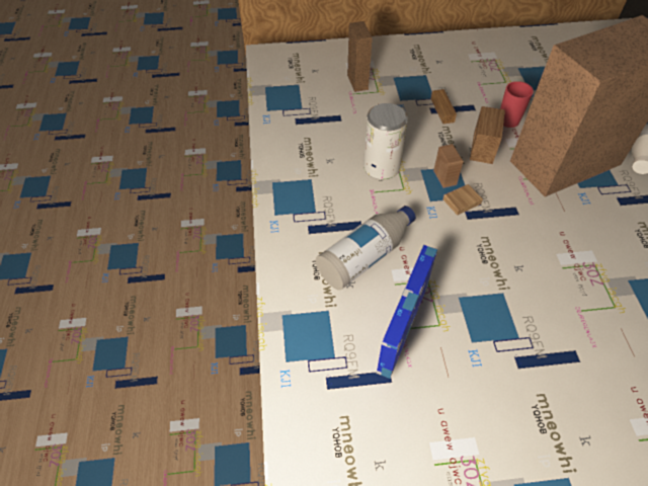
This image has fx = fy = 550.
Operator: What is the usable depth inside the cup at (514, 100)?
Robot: 7cm
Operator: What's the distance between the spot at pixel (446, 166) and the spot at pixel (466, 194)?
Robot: 6cm
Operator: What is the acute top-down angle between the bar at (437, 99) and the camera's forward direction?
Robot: 10°
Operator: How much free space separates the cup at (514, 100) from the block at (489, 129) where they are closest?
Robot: 3cm
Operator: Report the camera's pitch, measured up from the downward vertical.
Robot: 36°
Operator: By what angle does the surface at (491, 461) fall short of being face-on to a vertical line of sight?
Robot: 0°
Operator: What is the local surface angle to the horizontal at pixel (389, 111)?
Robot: 0°
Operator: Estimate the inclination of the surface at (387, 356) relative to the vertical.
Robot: 0°
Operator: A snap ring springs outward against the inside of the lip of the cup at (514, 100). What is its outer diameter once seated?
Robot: 4cm
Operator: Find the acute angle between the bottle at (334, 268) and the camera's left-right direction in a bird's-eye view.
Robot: 41°
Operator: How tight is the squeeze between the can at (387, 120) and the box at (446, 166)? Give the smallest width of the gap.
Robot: 6cm
